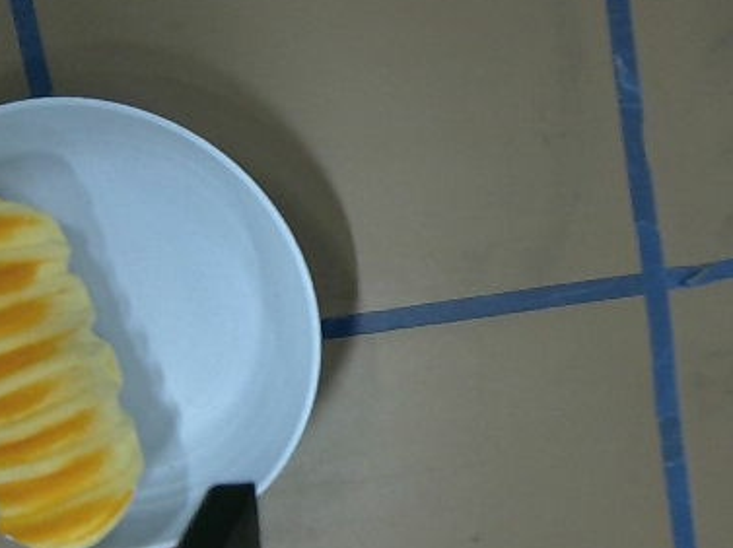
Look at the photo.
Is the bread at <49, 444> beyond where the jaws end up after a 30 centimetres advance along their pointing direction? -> Nope.
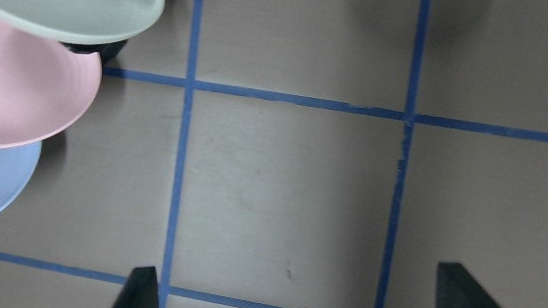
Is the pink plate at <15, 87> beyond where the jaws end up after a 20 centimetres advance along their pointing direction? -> Yep.
